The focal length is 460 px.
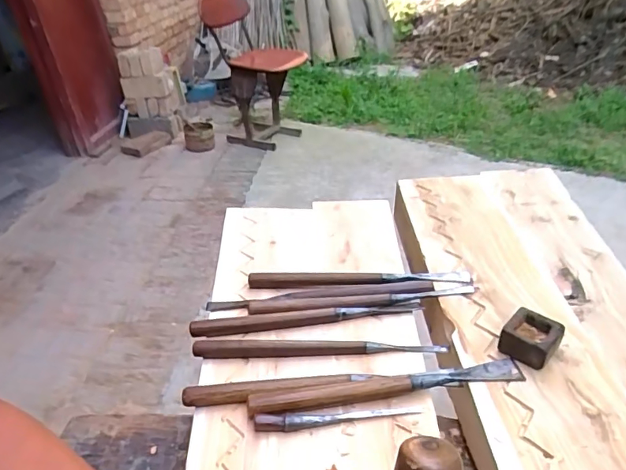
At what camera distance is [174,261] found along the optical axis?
170.4cm

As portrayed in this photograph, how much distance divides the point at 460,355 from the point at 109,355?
116.0cm

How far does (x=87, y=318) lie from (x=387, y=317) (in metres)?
1.287

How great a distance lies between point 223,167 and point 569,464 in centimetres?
231.7

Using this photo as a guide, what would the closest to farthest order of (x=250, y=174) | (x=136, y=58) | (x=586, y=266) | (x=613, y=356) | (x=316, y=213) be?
(x=613, y=356), (x=586, y=266), (x=316, y=213), (x=250, y=174), (x=136, y=58)

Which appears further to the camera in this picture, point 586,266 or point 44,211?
point 44,211

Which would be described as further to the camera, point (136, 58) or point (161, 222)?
point (136, 58)

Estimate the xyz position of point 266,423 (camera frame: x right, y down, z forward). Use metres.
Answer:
(-0.040, 0.161, 0.390)

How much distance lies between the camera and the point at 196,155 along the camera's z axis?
8.601 ft

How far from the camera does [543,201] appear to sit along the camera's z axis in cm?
69.9

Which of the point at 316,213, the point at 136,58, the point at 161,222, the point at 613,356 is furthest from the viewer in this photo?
the point at 136,58

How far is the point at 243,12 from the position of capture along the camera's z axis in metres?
2.335

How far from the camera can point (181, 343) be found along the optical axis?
4.394ft

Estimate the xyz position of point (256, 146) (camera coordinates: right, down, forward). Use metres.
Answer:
(-0.307, -0.485, 2.596)

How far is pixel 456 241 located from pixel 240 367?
13.17 inches

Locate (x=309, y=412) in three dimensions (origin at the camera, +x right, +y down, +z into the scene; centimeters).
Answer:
(-0.3, 15.6, 40.2)

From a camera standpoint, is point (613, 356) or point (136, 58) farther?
point (136, 58)

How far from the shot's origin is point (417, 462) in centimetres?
17.2

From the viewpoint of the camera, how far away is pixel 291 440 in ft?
1.278

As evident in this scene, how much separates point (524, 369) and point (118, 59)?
274.3cm

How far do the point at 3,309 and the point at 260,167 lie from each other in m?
1.271

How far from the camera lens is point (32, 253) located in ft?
5.866

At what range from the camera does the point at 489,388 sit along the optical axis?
417 millimetres
